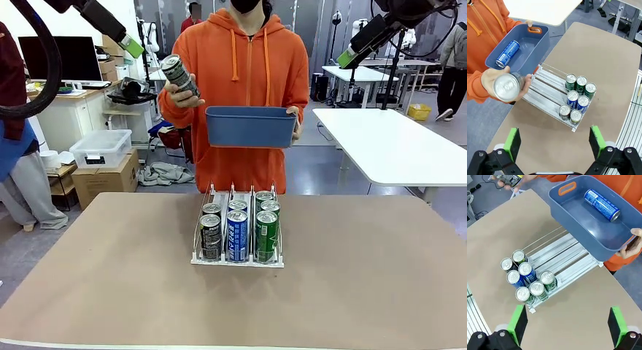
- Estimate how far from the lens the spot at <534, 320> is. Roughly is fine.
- 62 centimetres
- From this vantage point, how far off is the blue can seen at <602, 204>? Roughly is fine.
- 47 centimetres
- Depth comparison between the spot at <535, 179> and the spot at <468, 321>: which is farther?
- the spot at <535, 179>
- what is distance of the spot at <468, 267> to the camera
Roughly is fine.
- 74 centimetres
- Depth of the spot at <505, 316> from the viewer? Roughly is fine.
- 63 centimetres
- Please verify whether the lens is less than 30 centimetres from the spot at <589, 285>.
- no
